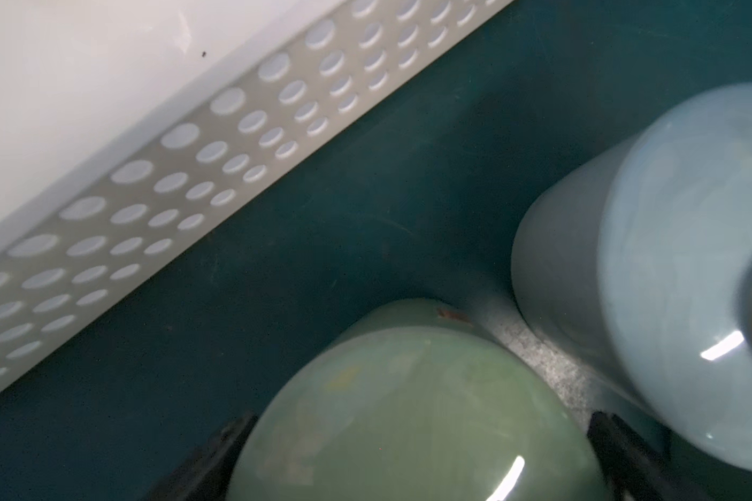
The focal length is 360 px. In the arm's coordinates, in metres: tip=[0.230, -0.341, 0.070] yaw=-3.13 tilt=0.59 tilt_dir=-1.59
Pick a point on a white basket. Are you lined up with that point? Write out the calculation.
White basket: at (35, 251)
Going straight down, the gripper lands at: (426, 421)
Offset right in the image ≈ -0.094 m
Offset up in the image ≈ 0.042 m
Image right, in the arm's axes = (cos(yaw), sin(yaw)) = (cos(-3.13), sin(-3.13)) = (-1.000, -0.012)
Image up, in the arm's axes = (-sin(yaw), cos(yaw)) = (0.012, -1.000)
Move = offset right × image right + offset up × image up = -0.094 × (-1.000, -0.012) + 0.042 × (0.012, -1.000) = (0.095, -0.041) m
Target = tip + move = (0.230, -0.341) + (0.095, -0.041) = (0.325, -0.382) m
Length of the move = √(0.095² + (-0.041)²) = 0.103 m
Lined up (within 0.02 m)? 0.103 ≥ 0.02, so no
